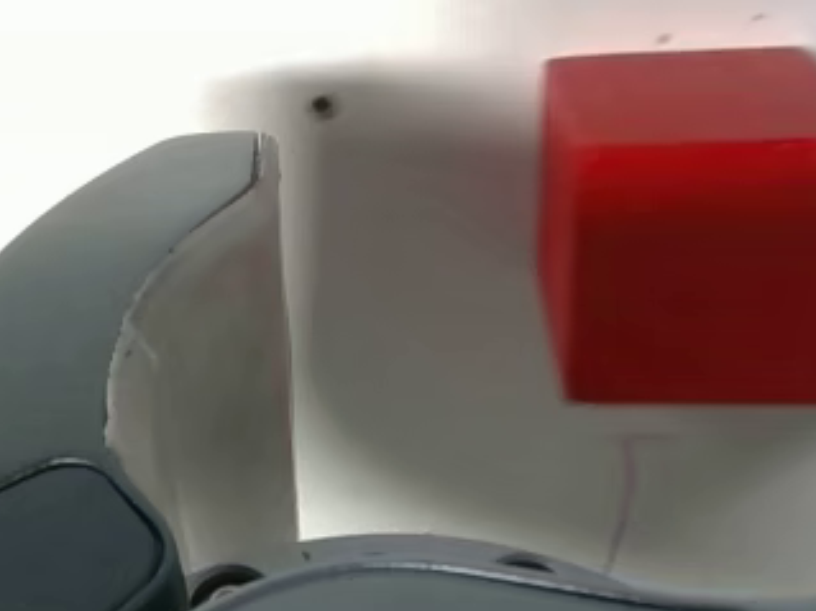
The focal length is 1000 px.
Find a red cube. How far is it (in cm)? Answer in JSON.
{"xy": [717, 223], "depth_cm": 12.9}
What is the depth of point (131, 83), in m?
0.17
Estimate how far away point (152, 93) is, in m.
0.17
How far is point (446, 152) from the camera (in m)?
0.17
